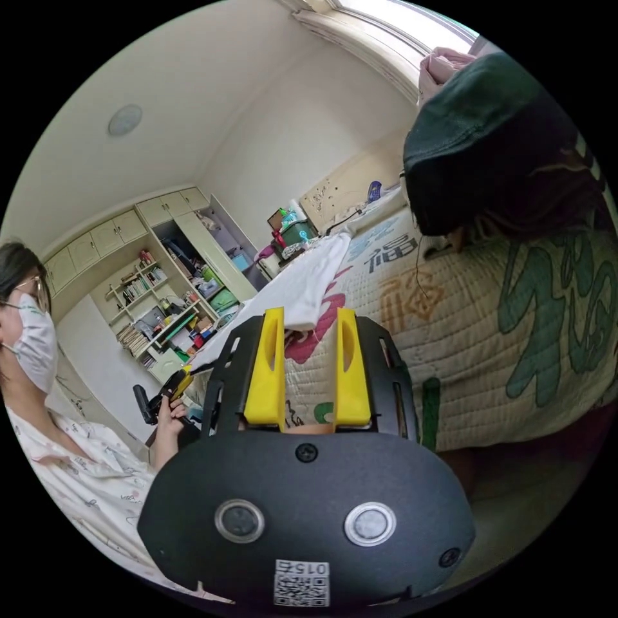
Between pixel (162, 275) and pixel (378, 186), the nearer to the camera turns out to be pixel (378, 186).
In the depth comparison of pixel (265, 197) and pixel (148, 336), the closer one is pixel (148, 336).
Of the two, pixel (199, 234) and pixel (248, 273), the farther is pixel (248, 273).
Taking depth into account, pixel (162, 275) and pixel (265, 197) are 4.84 m apart.
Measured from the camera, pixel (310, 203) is 5.37 m away.
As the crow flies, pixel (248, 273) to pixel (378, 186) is 5.97 m.
